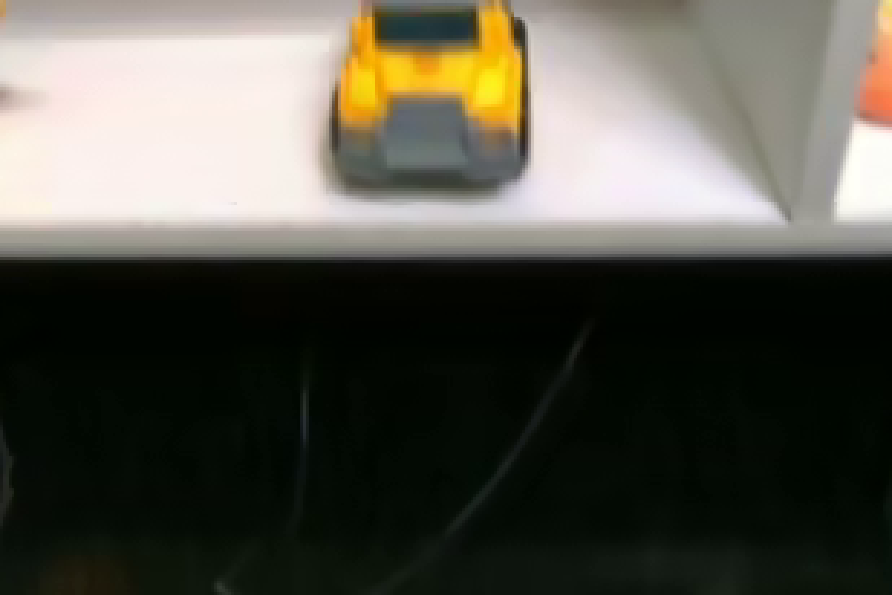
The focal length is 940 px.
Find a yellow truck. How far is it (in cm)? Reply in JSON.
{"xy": [431, 99], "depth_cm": 27.5}
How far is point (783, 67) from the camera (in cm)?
28.3
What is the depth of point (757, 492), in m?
0.308
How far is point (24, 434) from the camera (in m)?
0.347
